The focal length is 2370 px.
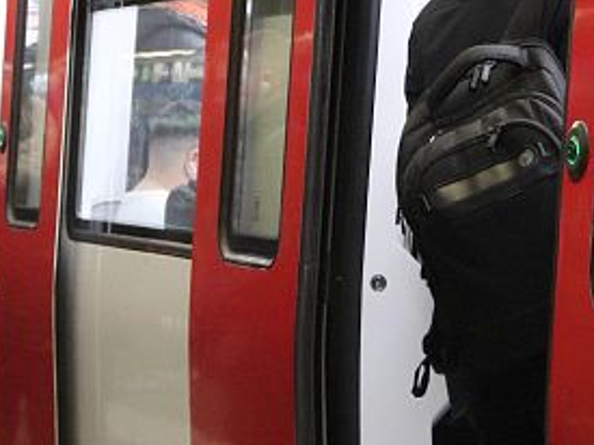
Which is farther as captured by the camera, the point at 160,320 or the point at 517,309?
the point at 160,320

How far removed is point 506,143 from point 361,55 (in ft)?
1.91

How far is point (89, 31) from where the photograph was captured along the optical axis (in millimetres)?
5946

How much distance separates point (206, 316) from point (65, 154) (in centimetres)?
124

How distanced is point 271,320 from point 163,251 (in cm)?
86

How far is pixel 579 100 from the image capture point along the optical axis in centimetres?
332

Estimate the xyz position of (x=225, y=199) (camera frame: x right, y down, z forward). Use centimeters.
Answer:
(-14, -5, 479)

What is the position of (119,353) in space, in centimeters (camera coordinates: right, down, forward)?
(-42, 31, 557)

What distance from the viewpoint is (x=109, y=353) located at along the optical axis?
564 centimetres

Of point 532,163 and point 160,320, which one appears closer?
point 532,163

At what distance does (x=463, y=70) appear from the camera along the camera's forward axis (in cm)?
393

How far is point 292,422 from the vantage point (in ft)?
14.6

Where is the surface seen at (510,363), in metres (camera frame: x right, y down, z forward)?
(0.36, 0.24, 4.03)

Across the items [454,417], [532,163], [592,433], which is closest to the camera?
[592,433]

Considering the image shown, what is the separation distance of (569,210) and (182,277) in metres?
1.92

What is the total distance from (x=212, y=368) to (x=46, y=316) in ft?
4.25

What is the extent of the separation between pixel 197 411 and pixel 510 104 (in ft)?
4.18

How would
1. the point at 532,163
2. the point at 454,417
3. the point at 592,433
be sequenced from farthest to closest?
the point at 454,417, the point at 532,163, the point at 592,433

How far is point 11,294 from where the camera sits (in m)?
6.29

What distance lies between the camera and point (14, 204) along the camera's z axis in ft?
21.0

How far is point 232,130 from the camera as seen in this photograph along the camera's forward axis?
484 centimetres

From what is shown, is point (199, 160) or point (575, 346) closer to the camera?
point (575, 346)

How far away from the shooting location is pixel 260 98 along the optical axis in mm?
4718
